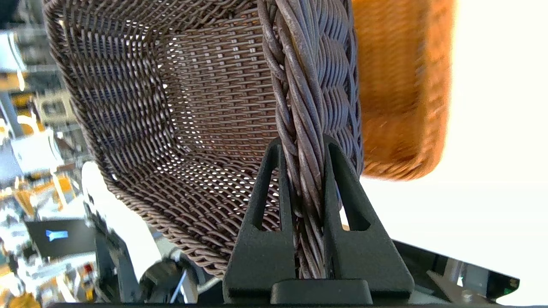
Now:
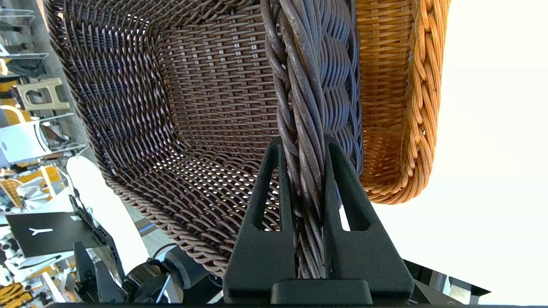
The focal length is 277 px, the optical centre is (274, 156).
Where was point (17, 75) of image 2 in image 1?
[33, 89]
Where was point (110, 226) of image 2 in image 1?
[124, 231]
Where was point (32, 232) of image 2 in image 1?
[49, 239]
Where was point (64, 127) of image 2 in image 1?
[76, 139]
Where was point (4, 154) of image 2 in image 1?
[18, 164]
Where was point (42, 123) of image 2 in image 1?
[56, 135]
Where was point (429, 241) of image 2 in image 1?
[443, 229]
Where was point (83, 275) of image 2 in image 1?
[104, 271]
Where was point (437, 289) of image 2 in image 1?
[451, 281]
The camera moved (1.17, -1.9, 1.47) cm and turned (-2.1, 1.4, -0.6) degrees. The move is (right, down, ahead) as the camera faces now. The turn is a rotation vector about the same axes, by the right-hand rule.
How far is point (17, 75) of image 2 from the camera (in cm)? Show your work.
In image 1: (33, 89)
Lens distortion: small
With the camera's turn undone = (33, 89) rotated by (2.1, -1.4, 0.6) degrees = (19, 74)
Parallax in x = 19 - 17 = 2 px, too small to triangulate
Depth by eye ≈ 314.0 cm
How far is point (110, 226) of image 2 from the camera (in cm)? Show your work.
In image 1: (124, 231)
Lens distortion: small
With the camera's turn undone = (124, 231) rotated by (2.1, -1.4, 0.6) degrees = (116, 220)
Parallax in x = 116 - 110 = 6 px, too small to triangulate
Depth by eye ≈ 100.5 cm
